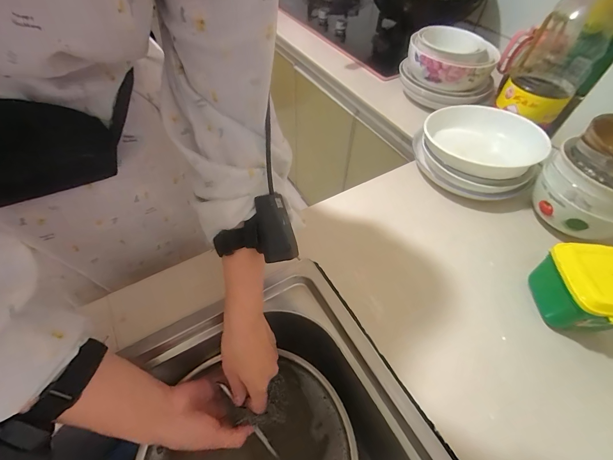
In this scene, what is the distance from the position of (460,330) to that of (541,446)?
0.140m

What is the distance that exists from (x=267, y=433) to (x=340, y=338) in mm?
164

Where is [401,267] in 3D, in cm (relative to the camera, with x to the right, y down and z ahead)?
(15.2, 6.1, 47.0)

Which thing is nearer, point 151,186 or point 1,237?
point 1,237

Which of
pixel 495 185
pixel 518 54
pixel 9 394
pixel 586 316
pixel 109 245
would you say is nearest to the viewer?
pixel 9 394

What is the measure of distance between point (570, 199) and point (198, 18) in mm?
514

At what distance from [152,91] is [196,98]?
11.2 centimetres

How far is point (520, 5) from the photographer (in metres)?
0.816

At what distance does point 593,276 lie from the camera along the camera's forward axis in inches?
13.53

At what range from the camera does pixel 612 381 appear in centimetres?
36.4

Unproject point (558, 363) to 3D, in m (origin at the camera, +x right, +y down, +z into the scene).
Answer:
(0.321, 0.170, 0.375)

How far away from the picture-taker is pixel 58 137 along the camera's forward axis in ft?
1.056

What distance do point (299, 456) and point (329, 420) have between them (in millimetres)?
56

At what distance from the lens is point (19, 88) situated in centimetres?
23.5

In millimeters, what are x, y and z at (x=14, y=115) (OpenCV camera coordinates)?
(-297, -117, 299)

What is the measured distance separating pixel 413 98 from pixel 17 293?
77.6 centimetres

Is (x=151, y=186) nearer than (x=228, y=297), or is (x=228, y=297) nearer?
(x=228, y=297)

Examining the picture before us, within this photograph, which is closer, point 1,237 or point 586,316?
point 1,237

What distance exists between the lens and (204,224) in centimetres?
33.2

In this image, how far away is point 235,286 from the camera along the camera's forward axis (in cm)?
32.8

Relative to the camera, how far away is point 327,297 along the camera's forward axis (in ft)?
1.348

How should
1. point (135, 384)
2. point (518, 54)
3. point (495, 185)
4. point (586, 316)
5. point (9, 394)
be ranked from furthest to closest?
point (518, 54), point (495, 185), point (586, 316), point (135, 384), point (9, 394)

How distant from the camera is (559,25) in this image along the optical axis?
50.0 centimetres
